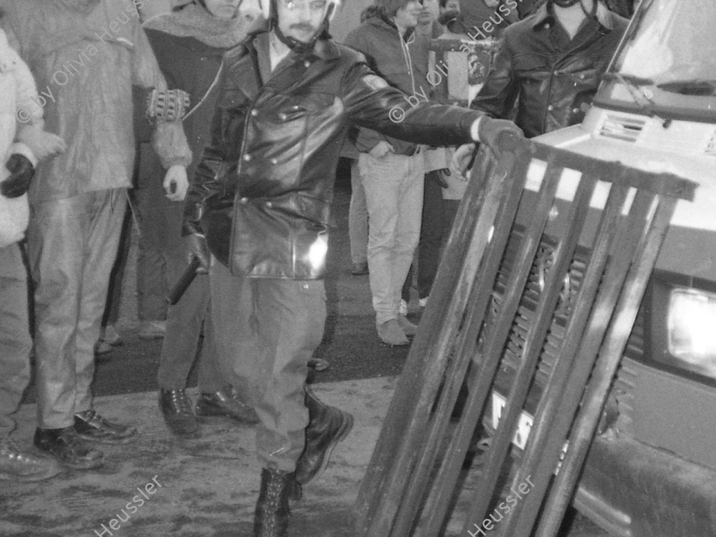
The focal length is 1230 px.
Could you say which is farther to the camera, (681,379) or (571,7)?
(571,7)

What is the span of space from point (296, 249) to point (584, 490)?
4.58 feet

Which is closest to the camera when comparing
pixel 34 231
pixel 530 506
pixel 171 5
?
pixel 530 506

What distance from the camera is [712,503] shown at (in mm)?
3083

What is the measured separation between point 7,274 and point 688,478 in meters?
3.08

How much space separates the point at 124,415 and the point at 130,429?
0.39 meters

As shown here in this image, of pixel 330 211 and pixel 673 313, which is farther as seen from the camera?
pixel 330 211

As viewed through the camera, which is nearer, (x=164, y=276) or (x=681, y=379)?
(x=681, y=379)

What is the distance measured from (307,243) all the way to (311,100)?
50 cm

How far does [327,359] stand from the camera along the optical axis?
745cm

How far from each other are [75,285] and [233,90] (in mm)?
1469

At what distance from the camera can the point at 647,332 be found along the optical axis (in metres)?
3.37

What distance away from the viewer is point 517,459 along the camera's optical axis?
12.4ft

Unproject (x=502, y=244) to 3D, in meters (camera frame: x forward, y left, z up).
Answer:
(3.65, -0.43, 0.07)

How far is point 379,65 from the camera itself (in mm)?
7772

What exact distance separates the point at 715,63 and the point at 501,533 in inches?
73.5

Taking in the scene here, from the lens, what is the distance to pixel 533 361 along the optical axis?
3.38 meters

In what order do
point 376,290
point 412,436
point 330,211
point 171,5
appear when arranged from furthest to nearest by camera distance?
point 171,5 → point 376,290 → point 330,211 → point 412,436

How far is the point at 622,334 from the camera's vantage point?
10.3 ft

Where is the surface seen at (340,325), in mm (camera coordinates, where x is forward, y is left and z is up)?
(8354, 117, -389)

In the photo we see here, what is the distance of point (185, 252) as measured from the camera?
548 centimetres

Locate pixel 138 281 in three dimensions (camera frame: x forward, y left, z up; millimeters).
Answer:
(8438, 1471, -91)

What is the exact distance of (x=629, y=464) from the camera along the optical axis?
3340 millimetres
